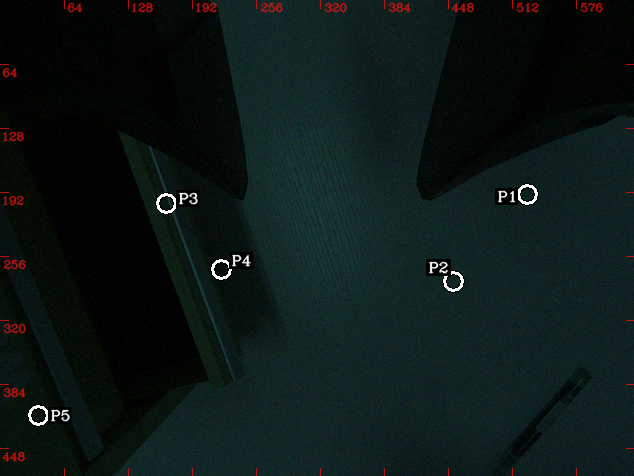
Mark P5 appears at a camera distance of 0.200 metres.
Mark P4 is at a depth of 0.336 metres.
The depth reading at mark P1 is 0.283 metres.
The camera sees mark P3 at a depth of 0.255 metres.
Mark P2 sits 0.302 metres from the camera.
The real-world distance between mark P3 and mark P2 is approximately 0.219 metres.
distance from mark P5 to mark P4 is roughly 0.163 metres
